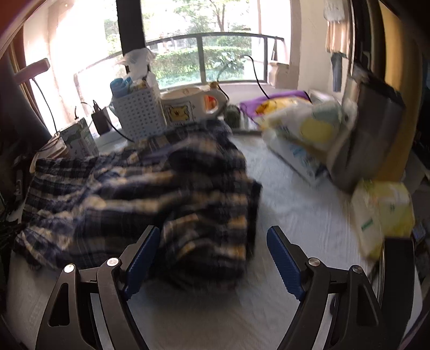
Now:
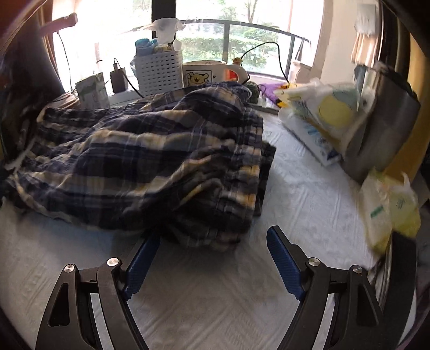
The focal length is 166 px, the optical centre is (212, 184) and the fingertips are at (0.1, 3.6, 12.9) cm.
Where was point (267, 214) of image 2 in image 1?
[260, 251]
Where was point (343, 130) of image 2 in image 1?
[328, 145]
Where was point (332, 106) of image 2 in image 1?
[313, 127]
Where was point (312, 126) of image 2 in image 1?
[296, 145]
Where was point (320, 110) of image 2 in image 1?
[302, 132]
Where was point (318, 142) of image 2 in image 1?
[304, 162]
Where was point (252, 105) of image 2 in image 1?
[234, 133]
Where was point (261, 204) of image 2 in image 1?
[252, 247]
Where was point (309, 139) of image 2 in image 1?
[295, 160]
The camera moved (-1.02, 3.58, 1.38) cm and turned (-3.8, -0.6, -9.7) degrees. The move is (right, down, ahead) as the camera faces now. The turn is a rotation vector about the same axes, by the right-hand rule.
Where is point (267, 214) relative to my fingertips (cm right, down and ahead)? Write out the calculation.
In image 1: (260, 251)
Lens distortion: too large to triangulate
Depth ≈ 14.2 cm
Right of the camera ≈ 4.9 cm
Down from the camera ≈ 2.7 cm
From the fingertips = (right, down, depth) - fingertips = (4.9, 2.7, 14.2) - (0.1, 3.6, 12.9) = (4.8, -0.9, 1.3) cm
Between the fingers? maybe
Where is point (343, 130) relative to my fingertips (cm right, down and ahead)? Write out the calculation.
In image 1: (328, 145)
Lens distortion: too large to triangulate
Depth ≈ 15.3 cm
Right of the camera ≈ 16.6 cm
Down from the camera ≈ -6.8 cm
From the fingertips = (right, down, depth) - fingertips = (16.6, -6.8, 15.3) - (0.1, 3.6, 12.9) = (16.5, -10.4, 2.4) cm
Between the fingers? no
